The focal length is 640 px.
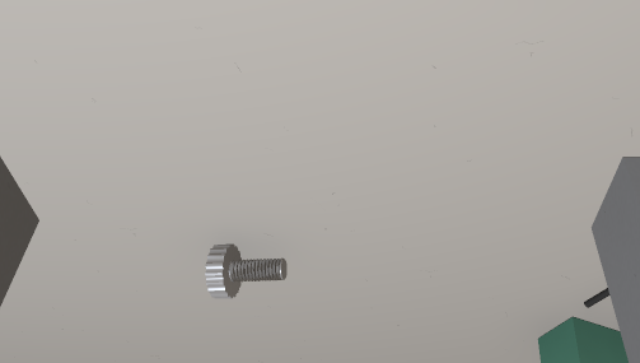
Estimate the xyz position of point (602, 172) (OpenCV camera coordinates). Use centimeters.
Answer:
(12.8, -0.4, 27.8)

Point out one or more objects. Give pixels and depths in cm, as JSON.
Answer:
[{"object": "bolt", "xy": [236, 270], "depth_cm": 34.6}]

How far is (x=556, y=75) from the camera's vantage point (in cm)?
23.8

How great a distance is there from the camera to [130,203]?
1.107 feet

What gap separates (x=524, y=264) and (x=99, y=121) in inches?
8.95

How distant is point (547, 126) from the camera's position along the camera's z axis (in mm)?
260

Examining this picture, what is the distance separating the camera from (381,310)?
15.69 inches

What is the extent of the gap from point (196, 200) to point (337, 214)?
7.2 cm

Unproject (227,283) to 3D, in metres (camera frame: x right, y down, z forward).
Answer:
(-0.048, 0.053, 0.343)

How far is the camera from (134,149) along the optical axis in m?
0.30

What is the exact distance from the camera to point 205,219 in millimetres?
342

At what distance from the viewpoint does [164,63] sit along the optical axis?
259 mm

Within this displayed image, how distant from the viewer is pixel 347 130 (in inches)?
10.88
